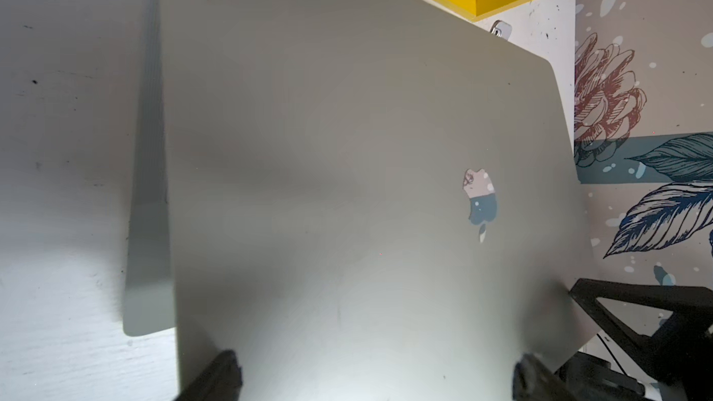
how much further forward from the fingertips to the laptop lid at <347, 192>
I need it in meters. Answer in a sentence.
Ignoring sideways offset, the laptop lid at <347, 192> is ahead of the fingertips along the tool axis by 0.056 m.

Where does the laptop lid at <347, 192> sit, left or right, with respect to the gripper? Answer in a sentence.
From the hand's current position, the laptop lid at <347, 192> is to the left.

